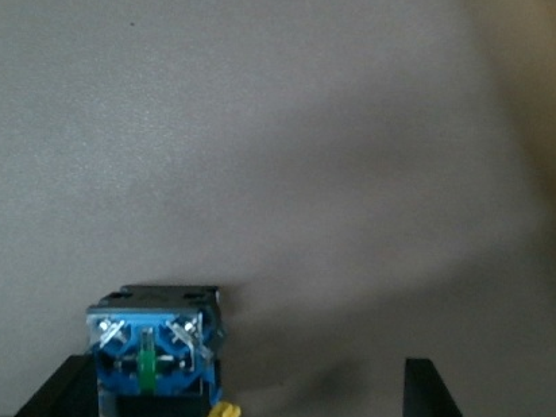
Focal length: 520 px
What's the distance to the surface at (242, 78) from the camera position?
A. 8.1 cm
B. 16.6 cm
B
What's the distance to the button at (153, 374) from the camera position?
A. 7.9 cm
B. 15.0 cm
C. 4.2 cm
B
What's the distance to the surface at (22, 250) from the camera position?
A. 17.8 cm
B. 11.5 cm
A
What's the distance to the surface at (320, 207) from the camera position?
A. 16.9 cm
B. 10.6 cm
A
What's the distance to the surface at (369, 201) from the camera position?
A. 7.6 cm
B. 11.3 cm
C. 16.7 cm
C
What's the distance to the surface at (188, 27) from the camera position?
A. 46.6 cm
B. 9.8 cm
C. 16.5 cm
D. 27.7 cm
C
